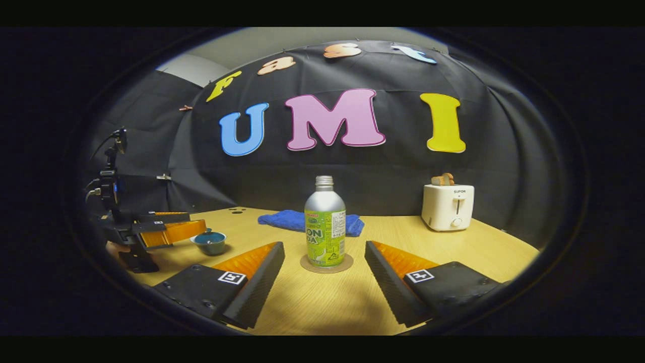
Operator: How much distance lies between the white toaster at (448,207) and the round coaster at (327,270), point to point?
(1) 21 centimeters
(2) 11 centimeters
(3) 71 centimeters
(4) 39 centimeters
Robot: (4)
Operator: What's the camera depth reading for the white toaster at (448,207)?
(1) 32 centimeters
(2) 17 centimeters
Robot: (1)
Operator: What distance separates the spot at pixel (385,197) from the spot at pixel (255,129)?
(1) 113 centimeters
(2) 210 centimeters
(3) 33 centimeters
(4) 61 centimeters
Robot: (4)
